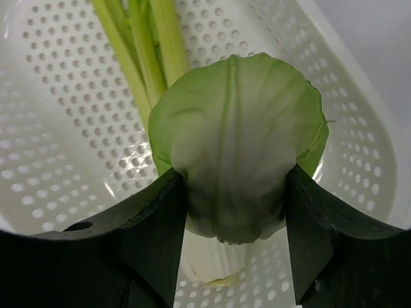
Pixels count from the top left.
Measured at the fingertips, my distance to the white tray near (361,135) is 0.106 m.
